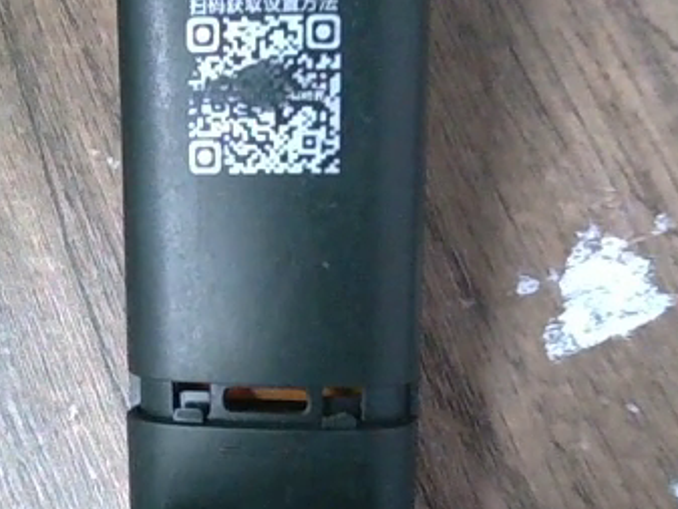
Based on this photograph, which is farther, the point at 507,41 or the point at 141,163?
the point at 507,41

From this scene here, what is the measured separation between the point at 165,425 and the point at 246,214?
29mm

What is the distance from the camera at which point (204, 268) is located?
0.311 ft

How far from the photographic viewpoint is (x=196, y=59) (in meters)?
0.093

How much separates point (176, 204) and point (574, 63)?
7.1cm

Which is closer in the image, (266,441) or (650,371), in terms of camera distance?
(266,441)

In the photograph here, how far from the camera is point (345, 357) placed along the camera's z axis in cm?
9.5

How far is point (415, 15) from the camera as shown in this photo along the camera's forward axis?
97 millimetres

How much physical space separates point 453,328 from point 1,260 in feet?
0.260

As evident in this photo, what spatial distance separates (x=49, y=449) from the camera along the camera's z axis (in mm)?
128

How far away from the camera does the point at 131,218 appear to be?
9.9 centimetres

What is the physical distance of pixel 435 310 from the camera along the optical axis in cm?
12.6

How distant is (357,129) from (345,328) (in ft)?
0.078

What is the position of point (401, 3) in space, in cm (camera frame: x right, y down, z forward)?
(0.7, -2.9, 9.5)

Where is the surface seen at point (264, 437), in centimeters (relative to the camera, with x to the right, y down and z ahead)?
(-0.9, 2.3, 9.6)

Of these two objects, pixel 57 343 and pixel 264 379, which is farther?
pixel 57 343

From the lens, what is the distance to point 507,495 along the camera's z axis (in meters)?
0.120

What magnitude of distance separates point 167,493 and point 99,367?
0.130ft

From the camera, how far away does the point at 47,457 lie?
0.128m

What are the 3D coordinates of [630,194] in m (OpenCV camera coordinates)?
(0.045, -0.009, 0.126)
